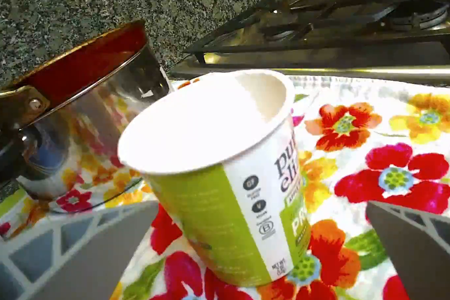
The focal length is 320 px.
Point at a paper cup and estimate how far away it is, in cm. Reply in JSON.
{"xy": [242, 225], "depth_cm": 13.7}
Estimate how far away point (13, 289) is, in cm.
6.2
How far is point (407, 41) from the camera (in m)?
0.297
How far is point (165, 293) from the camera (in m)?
0.183
